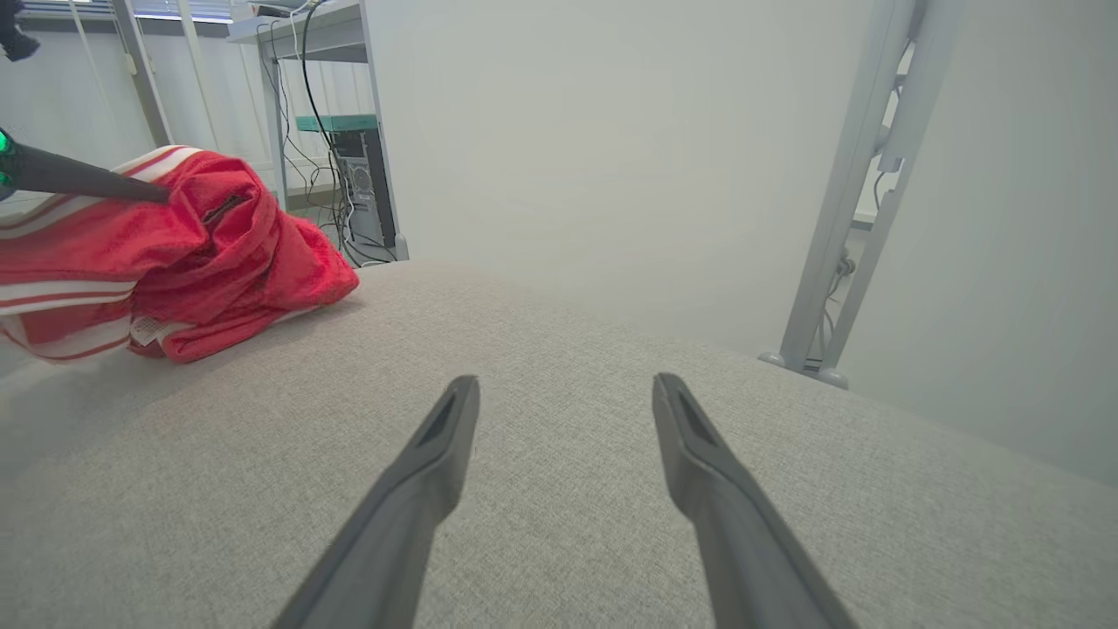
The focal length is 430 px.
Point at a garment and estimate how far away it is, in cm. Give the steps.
Pixel: (193, 254)
Endpoints: (177, 362), (180, 146)
Apparent size = sqrt((180 - 177)^2 + (362 - 146)^2) = 216 px
True size ≈ 14.5 cm
Depth = focal length * true size / apparent size = 430 * 14.5 / 216 = 28.9 cm
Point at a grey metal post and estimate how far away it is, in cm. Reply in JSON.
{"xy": [837, 201], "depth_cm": 46.7}
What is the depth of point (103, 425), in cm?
24.3
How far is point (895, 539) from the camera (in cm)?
17.1
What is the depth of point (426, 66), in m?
0.793
